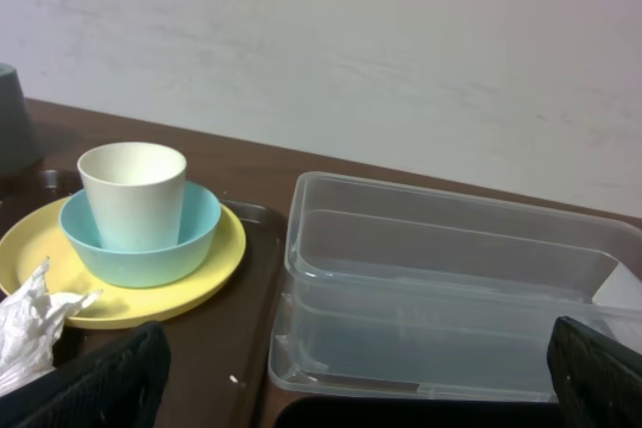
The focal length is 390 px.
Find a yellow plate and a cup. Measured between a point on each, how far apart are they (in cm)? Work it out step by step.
Yellow plate: pixel (36, 241), depth ≈ 31.2 cm
Cup: pixel (131, 171), depth ≈ 31.5 cm
Difference across the image ≈ 9.6 cm
Depth difference = 31.5 - 31.2 = 0.3 cm
Straight-line distance = √(difference across the image² + depth difference²) = √(9.6² + 0.3²) = 9.6 cm
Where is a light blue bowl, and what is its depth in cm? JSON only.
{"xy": [142, 269], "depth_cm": 29.1}
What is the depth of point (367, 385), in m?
0.268
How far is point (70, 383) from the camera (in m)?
0.065
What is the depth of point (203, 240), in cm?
30.7
